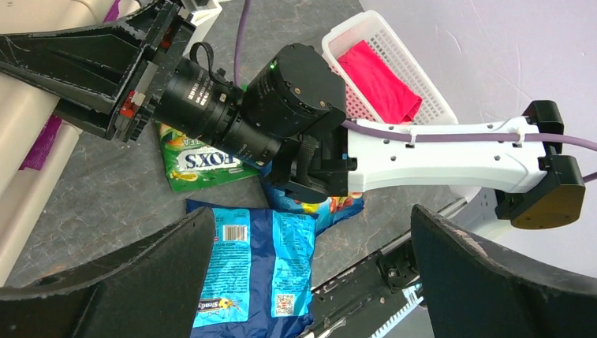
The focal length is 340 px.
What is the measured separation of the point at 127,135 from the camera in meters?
0.255

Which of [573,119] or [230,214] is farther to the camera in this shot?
[573,119]

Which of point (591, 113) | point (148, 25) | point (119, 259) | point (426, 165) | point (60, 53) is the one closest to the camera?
point (119, 259)

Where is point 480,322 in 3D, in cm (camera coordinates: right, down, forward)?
(4.6, 3.9, 8.3)

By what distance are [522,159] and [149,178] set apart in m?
0.439

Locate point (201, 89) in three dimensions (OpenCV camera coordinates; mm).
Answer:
(-75, -62, 268)

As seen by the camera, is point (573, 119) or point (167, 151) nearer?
point (167, 151)

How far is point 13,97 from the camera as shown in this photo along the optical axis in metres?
0.213

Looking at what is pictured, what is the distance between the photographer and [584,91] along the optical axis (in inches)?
25.88

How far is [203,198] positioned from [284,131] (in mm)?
273

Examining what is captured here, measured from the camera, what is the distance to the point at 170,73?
24.4 cm

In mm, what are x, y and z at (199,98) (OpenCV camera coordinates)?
(-76, -54, 267)

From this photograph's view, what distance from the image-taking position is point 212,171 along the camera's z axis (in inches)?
19.95

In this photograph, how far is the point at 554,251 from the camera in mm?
757

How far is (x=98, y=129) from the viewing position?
0.259 metres

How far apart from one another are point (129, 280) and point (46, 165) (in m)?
0.390

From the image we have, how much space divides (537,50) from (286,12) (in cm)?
55.0

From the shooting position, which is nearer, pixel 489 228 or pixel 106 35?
pixel 106 35

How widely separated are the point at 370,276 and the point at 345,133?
38.1 centimetres

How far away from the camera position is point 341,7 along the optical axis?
2.921 ft

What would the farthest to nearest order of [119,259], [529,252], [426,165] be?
[529,252], [426,165], [119,259]

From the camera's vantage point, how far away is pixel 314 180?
317 mm

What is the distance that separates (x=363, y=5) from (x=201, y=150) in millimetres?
760
